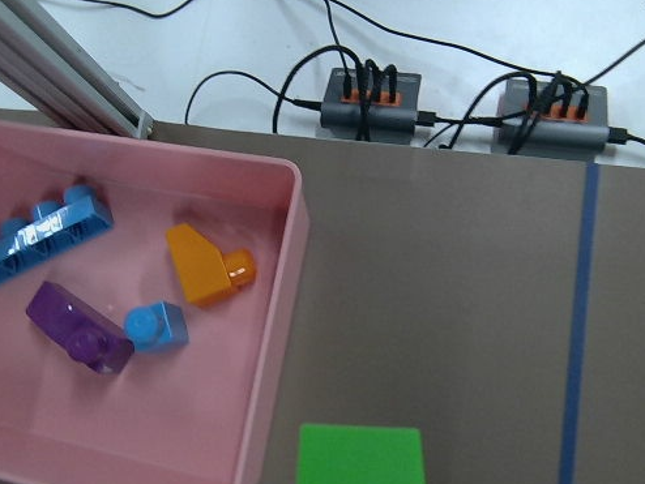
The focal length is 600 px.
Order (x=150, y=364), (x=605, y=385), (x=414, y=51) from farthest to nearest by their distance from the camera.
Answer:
1. (x=414, y=51)
2. (x=150, y=364)
3. (x=605, y=385)

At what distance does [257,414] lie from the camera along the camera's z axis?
0.39 metres

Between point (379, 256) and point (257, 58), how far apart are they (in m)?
0.30

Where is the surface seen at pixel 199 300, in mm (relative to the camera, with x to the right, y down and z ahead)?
(-96, 46, 467)

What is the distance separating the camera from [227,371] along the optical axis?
0.48 meters

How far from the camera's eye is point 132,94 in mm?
674

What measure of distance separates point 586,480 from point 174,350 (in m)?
0.32

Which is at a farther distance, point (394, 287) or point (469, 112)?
point (469, 112)

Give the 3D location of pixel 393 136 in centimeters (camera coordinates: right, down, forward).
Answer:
(7.0, -10.4, 60.0)

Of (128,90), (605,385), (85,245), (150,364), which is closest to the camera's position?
(605,385)

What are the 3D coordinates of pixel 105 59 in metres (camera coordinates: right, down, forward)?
(-0.250, -0.210, 0.691)

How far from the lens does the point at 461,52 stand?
62.7 centimetres

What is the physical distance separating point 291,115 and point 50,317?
0.31 metres

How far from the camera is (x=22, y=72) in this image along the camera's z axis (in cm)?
40.6

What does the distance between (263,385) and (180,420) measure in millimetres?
123

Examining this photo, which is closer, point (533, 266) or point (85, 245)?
point (533, 266)

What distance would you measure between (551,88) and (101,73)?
0.36m

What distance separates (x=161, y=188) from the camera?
52.1 centimetres

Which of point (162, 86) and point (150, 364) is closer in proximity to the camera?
point (150, 364)

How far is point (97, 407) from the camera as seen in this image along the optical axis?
1.602 feet

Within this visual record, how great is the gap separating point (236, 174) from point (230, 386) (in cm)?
16.9

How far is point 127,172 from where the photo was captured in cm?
49.5

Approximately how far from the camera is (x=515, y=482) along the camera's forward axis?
0.44m
